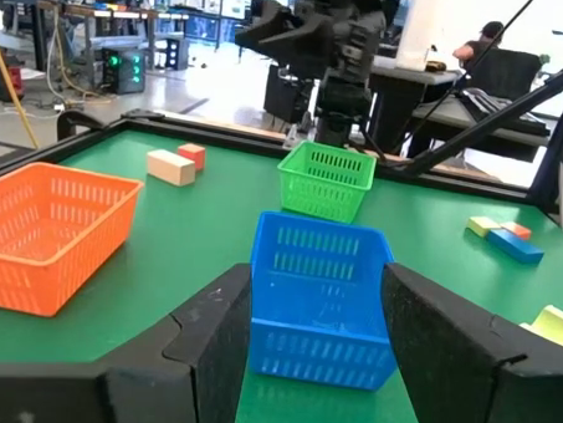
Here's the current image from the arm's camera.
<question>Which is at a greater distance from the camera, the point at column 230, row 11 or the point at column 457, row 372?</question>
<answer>The point at column 230, row 11 is more distant.</answer>
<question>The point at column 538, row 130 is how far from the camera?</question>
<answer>Approximately 88.7 cm.</answer>
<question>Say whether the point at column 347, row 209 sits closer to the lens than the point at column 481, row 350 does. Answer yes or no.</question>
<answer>No</answer>
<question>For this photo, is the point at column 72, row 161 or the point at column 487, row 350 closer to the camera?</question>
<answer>The point at column 487, row 350 is the nearer one.</answer>
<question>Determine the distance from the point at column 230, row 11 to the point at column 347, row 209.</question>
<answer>Approximately 496.9 cm.</answer>
